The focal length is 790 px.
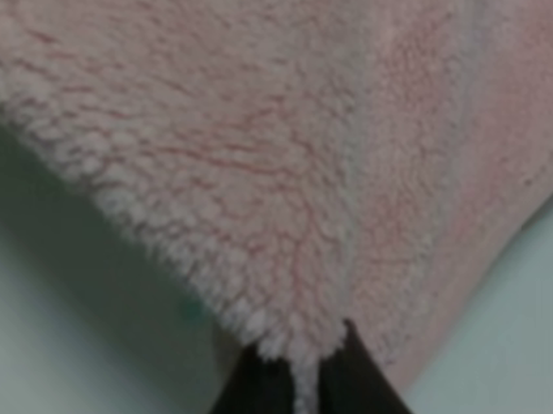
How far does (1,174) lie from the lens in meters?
0.223

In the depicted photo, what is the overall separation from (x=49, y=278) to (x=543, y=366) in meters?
0.154

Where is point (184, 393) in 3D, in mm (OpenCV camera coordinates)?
(-27, 55, 235)

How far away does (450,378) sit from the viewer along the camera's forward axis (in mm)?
250

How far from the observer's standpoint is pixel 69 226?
0.744ft

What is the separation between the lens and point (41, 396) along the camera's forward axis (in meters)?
0.228

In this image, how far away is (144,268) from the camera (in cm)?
23.1

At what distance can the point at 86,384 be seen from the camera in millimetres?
229

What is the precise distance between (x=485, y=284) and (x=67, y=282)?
0.127m

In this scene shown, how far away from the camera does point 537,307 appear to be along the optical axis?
255mm

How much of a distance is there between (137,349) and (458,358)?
9.8cm

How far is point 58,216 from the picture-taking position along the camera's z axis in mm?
226

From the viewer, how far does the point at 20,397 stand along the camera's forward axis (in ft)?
0.747

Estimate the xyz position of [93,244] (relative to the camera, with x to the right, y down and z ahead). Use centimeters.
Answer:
(-5.2, 1.1, 22.8)

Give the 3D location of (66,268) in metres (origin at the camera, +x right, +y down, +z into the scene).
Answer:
(-0.060, 0.017, 0.228)
